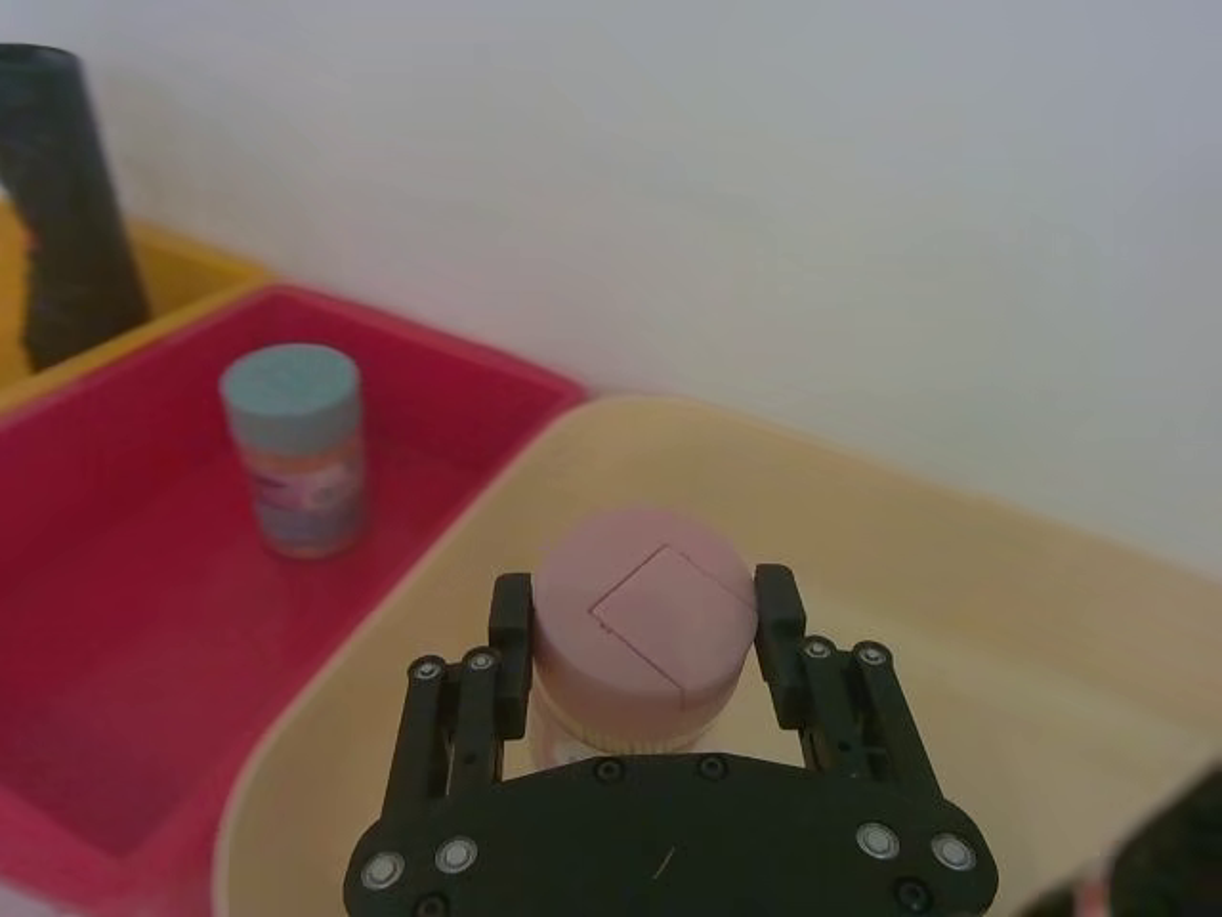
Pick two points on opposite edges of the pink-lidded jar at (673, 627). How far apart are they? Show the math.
Physical size ≈ 4.7 cm
Edge pixels: (536, 631), (754, 625)
Size in pixels = √((754 - 536)² + (631 - 625)²) = 218 px
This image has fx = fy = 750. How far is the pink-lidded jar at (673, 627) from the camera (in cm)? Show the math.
Distance from the camera = focal length · physical size / size in pixels = 750 · 4.7 / 218 = 16.2 cm
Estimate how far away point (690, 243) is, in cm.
28.5
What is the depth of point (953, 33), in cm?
21.2
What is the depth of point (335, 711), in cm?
19.6
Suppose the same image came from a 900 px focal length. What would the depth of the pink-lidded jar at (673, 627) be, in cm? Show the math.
Distance from the camera = focal length · physical size / size in pixels = 900 · 4.7 / 218 = 19.4 cm
